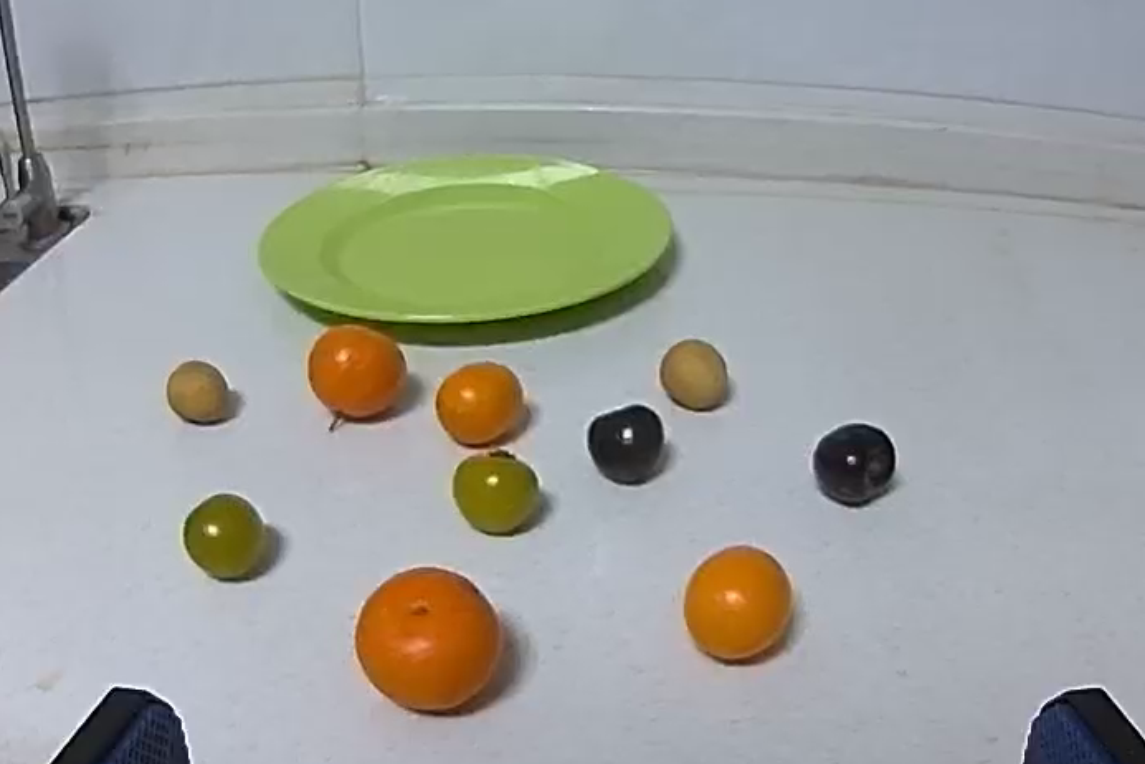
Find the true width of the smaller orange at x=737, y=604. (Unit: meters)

0.033 m

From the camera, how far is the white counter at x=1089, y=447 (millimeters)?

390 mm

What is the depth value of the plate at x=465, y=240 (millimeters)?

549 mm

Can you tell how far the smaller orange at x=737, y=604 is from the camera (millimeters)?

284 mm

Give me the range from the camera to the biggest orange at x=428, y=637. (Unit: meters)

0.262 m

